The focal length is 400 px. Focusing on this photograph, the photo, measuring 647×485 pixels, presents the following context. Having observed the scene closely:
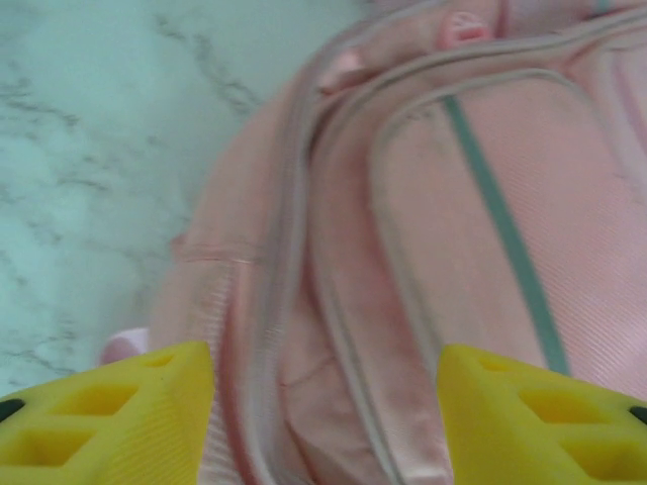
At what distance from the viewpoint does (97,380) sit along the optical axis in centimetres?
7.2

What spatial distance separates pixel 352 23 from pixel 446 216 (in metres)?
0.147

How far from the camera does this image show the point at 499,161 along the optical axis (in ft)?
0.610

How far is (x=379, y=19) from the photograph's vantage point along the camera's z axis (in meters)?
0.196

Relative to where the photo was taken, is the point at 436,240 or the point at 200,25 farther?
the point at 200,25

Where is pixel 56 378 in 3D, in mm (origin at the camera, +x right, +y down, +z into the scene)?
(-122, 63, 180)

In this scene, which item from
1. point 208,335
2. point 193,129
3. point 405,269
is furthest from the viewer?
point 193,129

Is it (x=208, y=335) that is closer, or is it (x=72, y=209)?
(x=208, y=335)

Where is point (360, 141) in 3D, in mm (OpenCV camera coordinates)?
(17, -45, 180)

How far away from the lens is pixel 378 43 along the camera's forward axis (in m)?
0.194

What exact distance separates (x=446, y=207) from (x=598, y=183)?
0.329ft

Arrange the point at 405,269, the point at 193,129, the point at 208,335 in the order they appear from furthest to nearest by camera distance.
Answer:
1. the point at 193,129
2. the point at 405,269
3. the point at 208,335

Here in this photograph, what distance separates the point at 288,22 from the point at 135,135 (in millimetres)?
109

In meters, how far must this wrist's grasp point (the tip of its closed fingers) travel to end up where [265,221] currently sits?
0.071

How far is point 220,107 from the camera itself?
21.2 cm

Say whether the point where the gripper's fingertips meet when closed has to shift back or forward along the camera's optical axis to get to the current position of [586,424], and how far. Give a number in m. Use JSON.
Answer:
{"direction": "back", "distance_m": 0.035}

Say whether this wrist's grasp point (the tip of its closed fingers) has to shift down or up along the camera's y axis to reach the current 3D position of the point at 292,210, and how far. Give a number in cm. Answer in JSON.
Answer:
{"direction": "up", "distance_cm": 4.1}

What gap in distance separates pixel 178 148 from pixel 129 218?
4.3 cm

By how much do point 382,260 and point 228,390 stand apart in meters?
0.081

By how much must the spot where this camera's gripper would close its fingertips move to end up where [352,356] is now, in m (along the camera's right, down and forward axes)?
(0.012, 0.020, 0.076)

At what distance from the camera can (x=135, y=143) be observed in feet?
0.643

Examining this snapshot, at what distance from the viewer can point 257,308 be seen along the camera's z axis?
14.4 centimetres

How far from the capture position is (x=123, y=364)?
0.256 feet

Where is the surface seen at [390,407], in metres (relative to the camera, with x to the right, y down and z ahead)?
(0.030, 0.074, 0.174)

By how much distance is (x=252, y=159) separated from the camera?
163mm

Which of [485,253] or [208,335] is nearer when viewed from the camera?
[208,335]

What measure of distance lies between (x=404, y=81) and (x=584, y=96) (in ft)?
0.344
